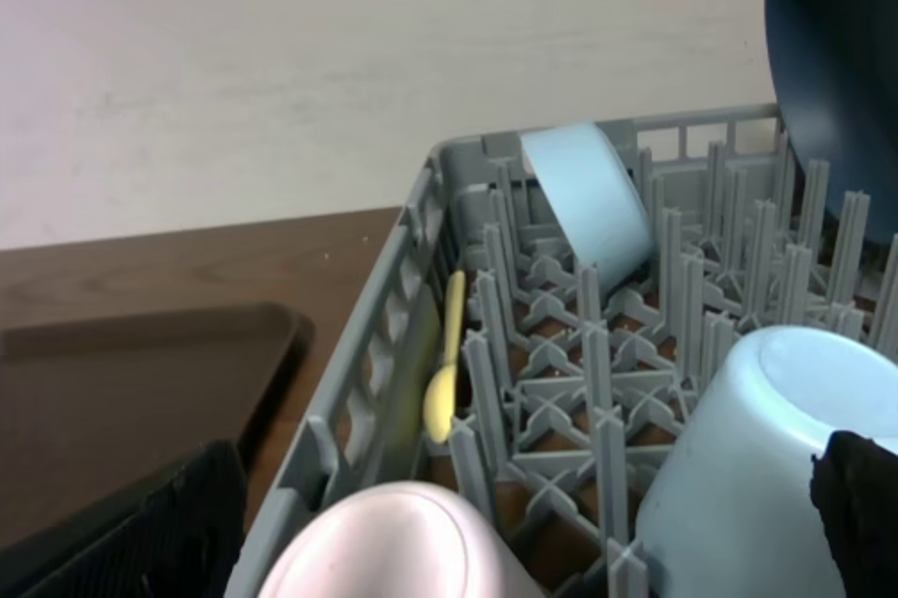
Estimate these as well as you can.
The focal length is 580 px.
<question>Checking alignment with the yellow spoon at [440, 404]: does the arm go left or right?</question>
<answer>left</answer>
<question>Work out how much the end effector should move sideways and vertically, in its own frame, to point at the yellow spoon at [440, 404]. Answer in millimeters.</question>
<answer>44 mm to the left, 122 mm down</answer>
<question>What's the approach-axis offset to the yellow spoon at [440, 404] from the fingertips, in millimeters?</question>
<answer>approximately 182 mm</answer>
